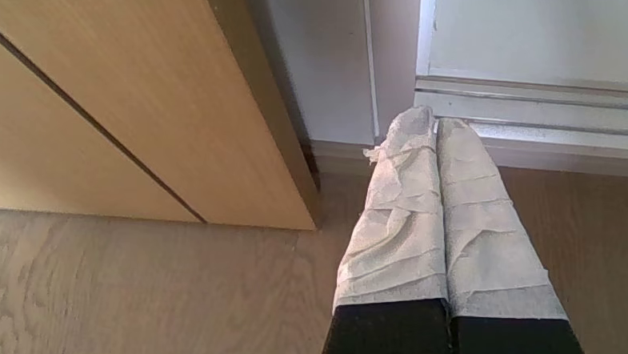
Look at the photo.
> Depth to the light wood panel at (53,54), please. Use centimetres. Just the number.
39.2
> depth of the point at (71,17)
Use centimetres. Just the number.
34.6
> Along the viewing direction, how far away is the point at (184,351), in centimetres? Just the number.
71.9
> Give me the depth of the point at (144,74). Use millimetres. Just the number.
400
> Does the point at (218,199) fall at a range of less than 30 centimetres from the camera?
no
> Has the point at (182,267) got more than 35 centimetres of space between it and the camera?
yes
